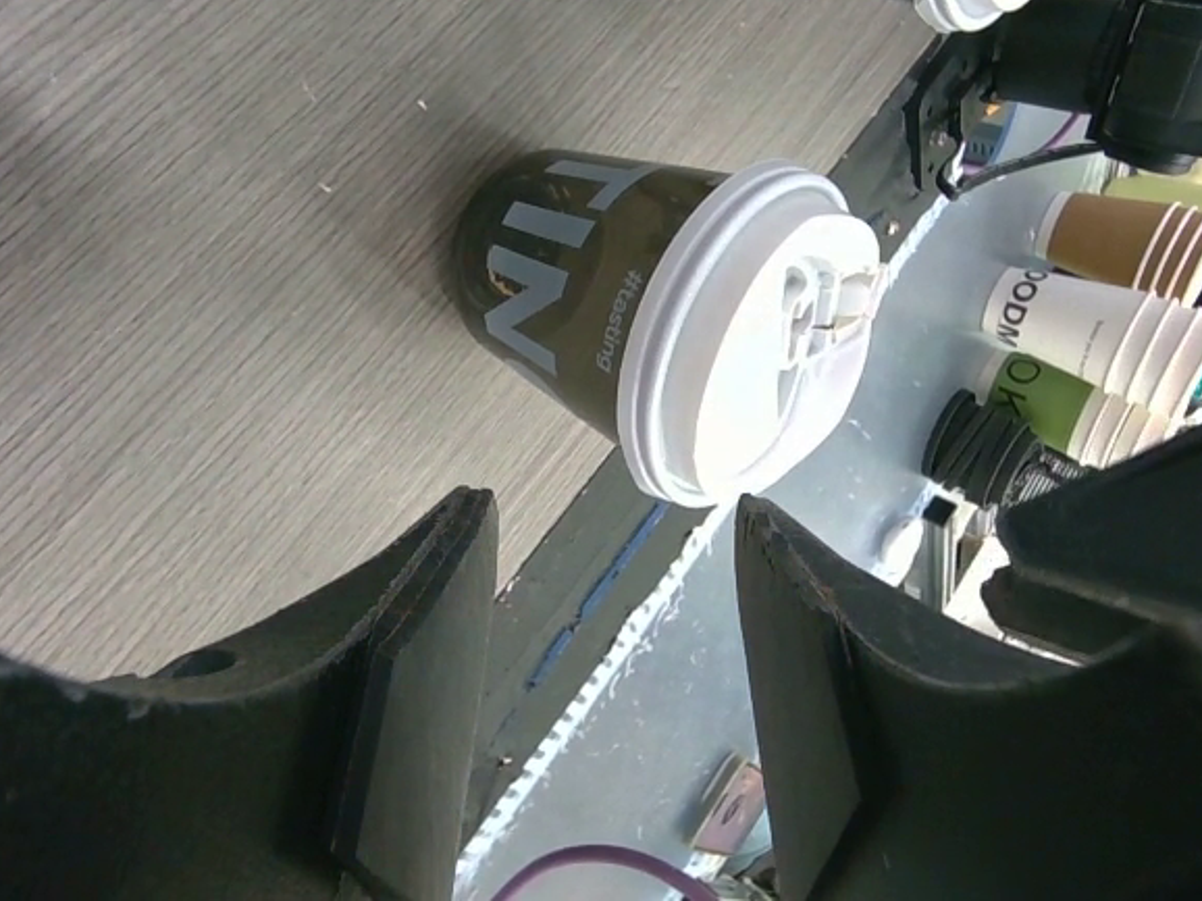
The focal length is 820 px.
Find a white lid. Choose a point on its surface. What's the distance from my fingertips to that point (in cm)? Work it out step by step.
Where the fingertips would meet: at (613, 506), depth ≈ 14.9 cm
White lid: at (747, 344), depth ≈ 18.3 cm
Forward = object depth - fingertip depth = 18.3 - 14.9 = 3.4 cm
Right of the fingertips ≈ 2.9 cm
Down from the fingertips ≈ -3.2 cm
Total distance = √(forward² + right² + down²) = √(3.4² + 2.9² + (-3.2)²) = 5.5 cm
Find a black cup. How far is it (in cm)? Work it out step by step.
Location: (562, 240)
Edges: (521, 372), (610, 159)
Apparent size = √((610 - 521)² + (372 - 159)²) = 231 px
True size ≈ 6.2 cm
Distance from the camera = focal length · true size / apparent size = 820 · 6.2 / 231 = 22.0 cm
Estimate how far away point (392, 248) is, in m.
0.224
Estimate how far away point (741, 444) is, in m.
0.201
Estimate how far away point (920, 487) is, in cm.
76.0
